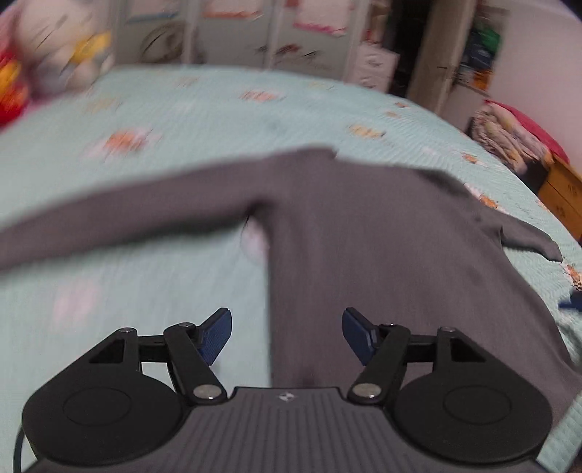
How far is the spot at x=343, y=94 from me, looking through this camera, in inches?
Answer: 39.6 in
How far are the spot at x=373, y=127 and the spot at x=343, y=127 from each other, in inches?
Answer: 5.3 in
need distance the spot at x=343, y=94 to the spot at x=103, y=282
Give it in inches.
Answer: 44.3 in
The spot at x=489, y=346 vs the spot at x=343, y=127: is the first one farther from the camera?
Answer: no
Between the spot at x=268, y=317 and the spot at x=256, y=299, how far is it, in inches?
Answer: 0.8 in
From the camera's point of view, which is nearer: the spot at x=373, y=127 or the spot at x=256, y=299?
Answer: the spot at x=256, y=299
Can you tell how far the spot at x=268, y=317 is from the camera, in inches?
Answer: 8.6 in
